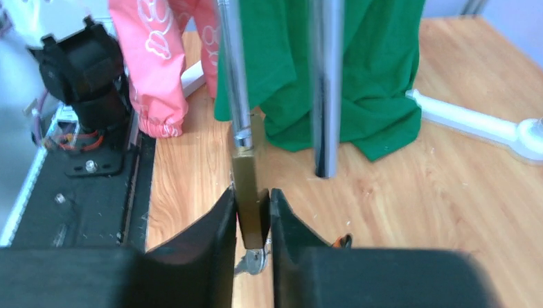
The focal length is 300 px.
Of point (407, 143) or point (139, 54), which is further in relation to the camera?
point (407, 143)

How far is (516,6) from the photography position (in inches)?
24.33

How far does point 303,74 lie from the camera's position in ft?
1.281

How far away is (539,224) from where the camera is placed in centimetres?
36.6

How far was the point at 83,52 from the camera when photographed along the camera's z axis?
32.7cm

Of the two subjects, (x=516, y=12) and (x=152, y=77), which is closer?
(x=152, y=77)

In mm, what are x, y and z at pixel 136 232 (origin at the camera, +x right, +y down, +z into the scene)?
(-158, 92, 345)

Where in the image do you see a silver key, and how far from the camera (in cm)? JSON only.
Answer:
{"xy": [253, 262], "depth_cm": 13.3}

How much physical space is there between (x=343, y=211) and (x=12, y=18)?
0.414 m

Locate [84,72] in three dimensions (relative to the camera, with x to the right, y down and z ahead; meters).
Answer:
(-0.211, -0.092, 0.331)

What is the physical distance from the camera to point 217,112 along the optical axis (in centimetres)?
30.9

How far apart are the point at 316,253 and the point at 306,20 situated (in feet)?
1.132

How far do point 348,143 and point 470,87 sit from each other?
0.910ft

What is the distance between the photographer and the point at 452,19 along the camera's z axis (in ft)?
2.215

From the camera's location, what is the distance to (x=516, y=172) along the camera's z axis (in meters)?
0.413

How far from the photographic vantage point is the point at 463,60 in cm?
57.8

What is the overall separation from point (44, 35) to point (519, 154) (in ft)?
2.031

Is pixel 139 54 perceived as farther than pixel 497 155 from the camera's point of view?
No
